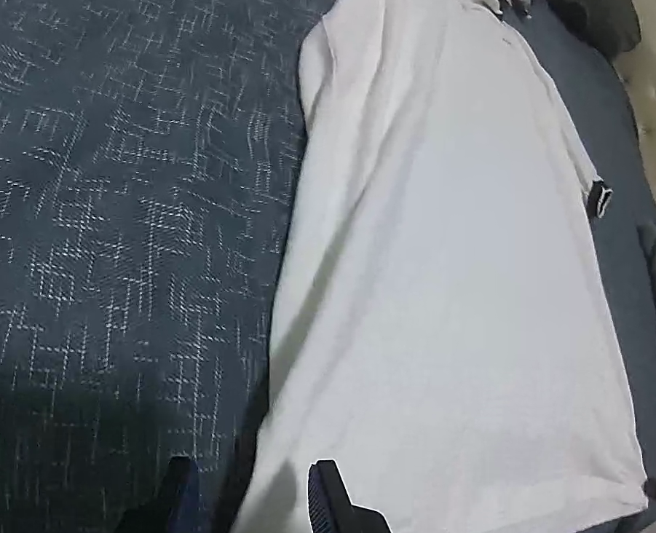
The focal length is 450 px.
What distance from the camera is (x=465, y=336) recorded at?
0.23 m

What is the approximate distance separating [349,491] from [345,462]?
0.01 metres

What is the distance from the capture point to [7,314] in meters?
0.10

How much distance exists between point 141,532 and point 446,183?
23.9cm

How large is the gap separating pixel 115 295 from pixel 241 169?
3.02 inches

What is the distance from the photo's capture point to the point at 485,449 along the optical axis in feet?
0.72

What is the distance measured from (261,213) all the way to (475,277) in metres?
0.14

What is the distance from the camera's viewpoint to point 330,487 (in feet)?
0.32

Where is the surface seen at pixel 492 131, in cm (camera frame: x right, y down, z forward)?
(13.5, -11.3, 33.2)

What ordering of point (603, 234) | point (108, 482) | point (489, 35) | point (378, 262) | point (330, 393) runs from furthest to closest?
point (603, 234), point (489, 35), point (378, 262), point (330, 393), point (108, 482)

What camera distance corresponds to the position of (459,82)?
1.062 feet

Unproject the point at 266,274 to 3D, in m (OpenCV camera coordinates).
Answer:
(-0.023, 0.003, 0.169)

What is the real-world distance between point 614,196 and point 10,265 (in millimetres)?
874

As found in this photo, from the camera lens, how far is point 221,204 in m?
0.16

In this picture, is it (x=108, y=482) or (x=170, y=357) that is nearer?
(x=108, y=482)

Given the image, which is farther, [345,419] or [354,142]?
[354,142]

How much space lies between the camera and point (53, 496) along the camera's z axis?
0.09 metres

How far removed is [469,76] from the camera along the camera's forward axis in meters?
0.34

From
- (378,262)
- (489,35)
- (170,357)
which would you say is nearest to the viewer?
(170,357)

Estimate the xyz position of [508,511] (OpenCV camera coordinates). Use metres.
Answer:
(0.118, 0.141, 0.225)

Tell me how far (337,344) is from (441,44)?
288 millimetres

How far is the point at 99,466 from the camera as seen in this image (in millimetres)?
103

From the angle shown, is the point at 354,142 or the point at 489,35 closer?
the point at 354,142
